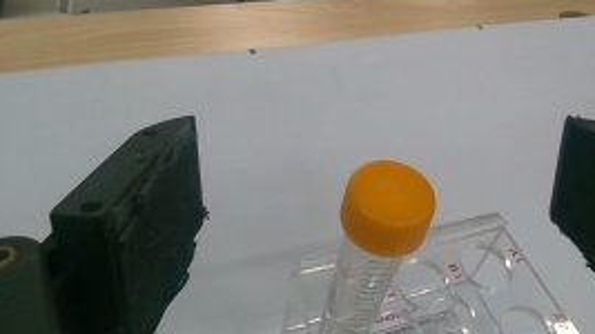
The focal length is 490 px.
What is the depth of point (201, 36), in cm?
39.0
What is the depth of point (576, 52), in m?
0.405
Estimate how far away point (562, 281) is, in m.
0.241
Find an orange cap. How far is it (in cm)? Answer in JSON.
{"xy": [388, 208], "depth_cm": 10.7}
